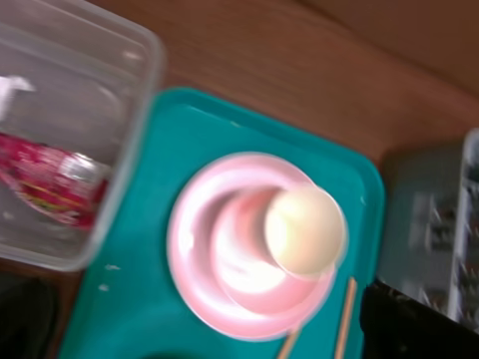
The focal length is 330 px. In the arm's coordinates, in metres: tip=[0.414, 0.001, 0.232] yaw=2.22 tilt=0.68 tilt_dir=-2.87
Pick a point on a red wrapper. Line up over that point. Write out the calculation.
Red wrapper: at (54, 178)
Where the gripper would land: (137, 253)
Error right in the picture ≈ -0.077 m
Error up in the picture ≈ 0.067 m
Picture right, in the arm's axes = (cos(yaw), sin(yaw)) = (cos(2.22), sin(2.22)) = (-0.605, 0.797)
Picture up, in the arm's axes = (-sin(yaw), cos(yaw)) = (-0.797, -0.605)
Move = error right × picture right + error up × picture up = -0.077 × (-0.605, 0.797) + 0.067 × (-0.797, -0.605) = (-0.007, -0.102) m
Goal = tip + move = (0.414, 0.001) + (-0.007, -0.102) = (0.407, -0.101) m
Distance to move = √((-0.007)² + (-0.102)²) = 0.102 m
Lined up before the move (within 0.02 m)? 0.102 ≥ 0.02, so no
